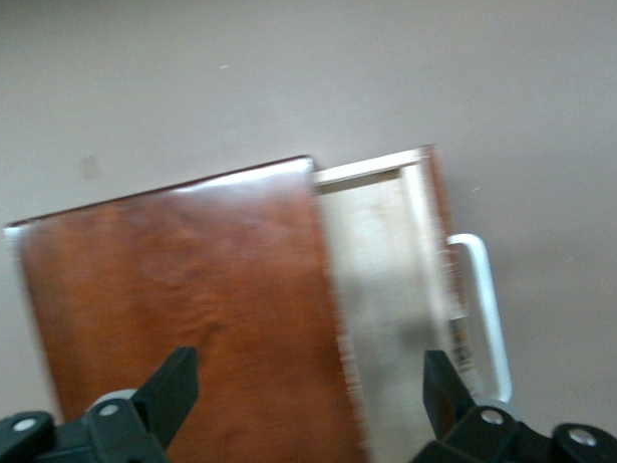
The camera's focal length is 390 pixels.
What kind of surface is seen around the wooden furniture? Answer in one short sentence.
It is a plain grey surface with a few small marks.
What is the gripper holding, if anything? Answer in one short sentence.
The gripper doesn't appear to be holding anything.
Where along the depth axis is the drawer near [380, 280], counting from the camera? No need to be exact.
About 35 centimeters
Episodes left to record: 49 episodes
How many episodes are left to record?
49 episodes
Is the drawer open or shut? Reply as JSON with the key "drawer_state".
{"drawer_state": "open"}
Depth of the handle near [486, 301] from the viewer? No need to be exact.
About 35 centimeters
